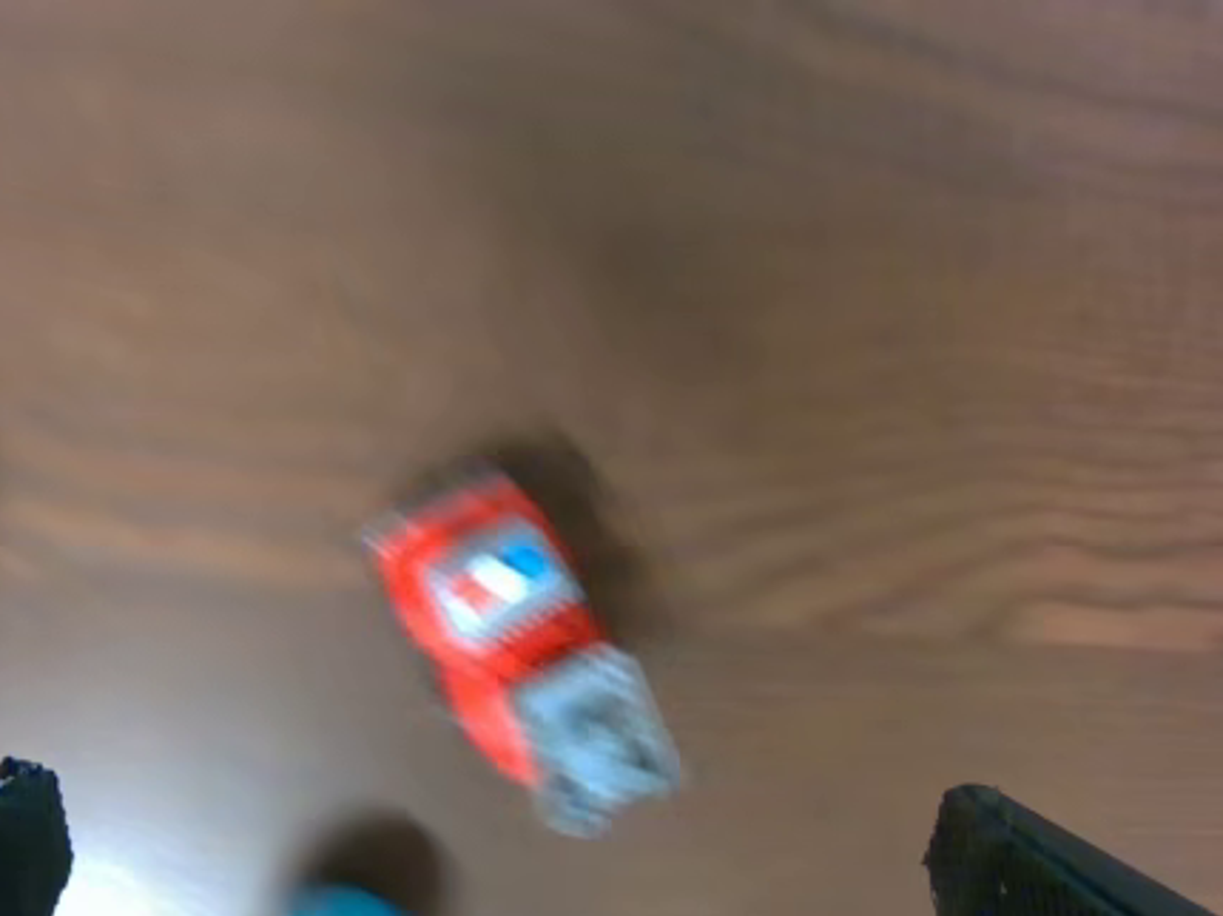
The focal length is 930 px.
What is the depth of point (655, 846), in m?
0.350
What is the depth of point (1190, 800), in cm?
37.6
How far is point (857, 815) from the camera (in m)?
0.360
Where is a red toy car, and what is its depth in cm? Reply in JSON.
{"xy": [544, 687], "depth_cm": 27.4}
